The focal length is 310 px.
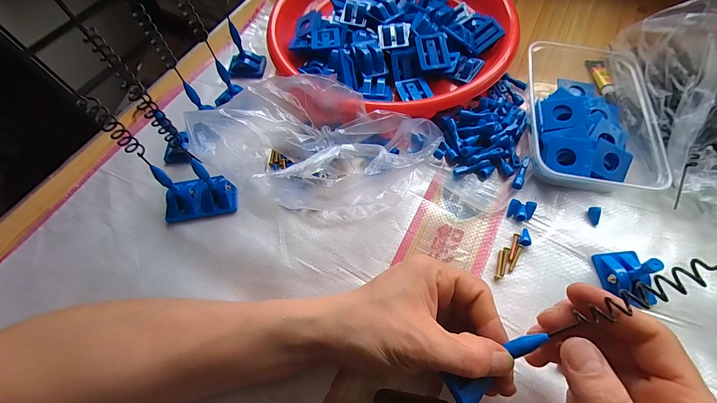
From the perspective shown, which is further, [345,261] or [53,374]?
[345,261]

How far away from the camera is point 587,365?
0.156 metres

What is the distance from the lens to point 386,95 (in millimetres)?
342

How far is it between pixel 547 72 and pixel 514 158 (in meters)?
0.154

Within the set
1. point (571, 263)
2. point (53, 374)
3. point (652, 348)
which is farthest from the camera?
point (571, 263)

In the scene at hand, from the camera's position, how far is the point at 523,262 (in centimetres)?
27.3

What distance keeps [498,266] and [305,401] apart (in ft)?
0.626

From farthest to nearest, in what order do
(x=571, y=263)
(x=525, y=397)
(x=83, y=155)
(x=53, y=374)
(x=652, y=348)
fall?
(x=83, y=155) → (x=571, y=263) → (x=525, y=397) → (x=53, y=374) → (x=652, y=348)

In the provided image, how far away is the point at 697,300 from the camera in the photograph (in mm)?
249

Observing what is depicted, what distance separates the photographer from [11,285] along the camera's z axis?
282mm

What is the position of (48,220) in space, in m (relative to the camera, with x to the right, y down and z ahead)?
(-0.314, 0.019, 0.313)

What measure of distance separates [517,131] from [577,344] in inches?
9.04

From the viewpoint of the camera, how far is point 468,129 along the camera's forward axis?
1.047 ft

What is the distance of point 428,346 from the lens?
171 millimetres

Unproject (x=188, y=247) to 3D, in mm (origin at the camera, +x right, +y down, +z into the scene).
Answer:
(-163, 45, 298)

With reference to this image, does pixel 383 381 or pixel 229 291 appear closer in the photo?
pixel 383 381

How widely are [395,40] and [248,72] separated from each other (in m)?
0.191

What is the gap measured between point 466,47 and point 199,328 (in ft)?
1.303

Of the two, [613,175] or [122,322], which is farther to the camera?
[613,175]

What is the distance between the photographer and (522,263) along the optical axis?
27.2 centimetres

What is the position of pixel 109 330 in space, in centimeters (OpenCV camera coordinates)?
(-16.0, 8.3, 19.9)

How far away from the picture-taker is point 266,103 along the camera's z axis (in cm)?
28.8

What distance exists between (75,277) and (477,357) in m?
0.345
